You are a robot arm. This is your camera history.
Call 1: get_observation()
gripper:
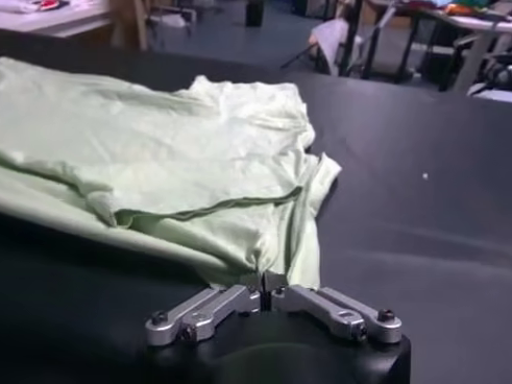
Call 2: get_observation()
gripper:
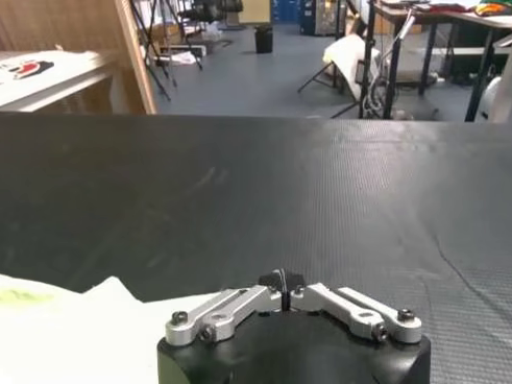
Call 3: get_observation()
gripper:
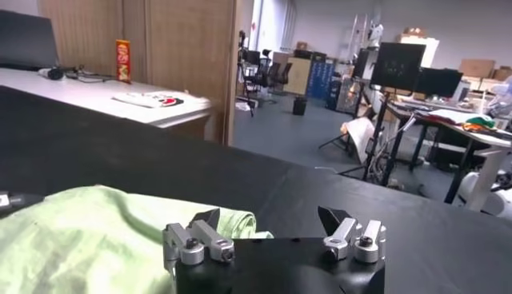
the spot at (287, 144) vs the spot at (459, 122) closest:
The spot at (459, 122).
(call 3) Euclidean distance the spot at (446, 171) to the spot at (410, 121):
1847 mm.
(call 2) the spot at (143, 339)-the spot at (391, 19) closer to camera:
The spot at (143, 339).
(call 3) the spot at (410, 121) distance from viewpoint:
1889 mm.
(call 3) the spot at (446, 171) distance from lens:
3201 mm.
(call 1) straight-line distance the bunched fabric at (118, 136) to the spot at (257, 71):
350 mm.
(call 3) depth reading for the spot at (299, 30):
6802 mm.
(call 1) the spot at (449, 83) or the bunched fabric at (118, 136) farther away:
The spot at (449, 83).
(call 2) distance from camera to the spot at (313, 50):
4780 mm.
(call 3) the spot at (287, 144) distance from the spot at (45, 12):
2605 mm.
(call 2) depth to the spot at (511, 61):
1265 mm.
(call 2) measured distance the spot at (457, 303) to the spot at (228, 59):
4779 mm.
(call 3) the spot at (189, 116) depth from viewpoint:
1080 mm.
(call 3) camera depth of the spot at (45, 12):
1608 mm.
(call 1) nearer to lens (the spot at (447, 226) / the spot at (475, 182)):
The spot at (447, 226).
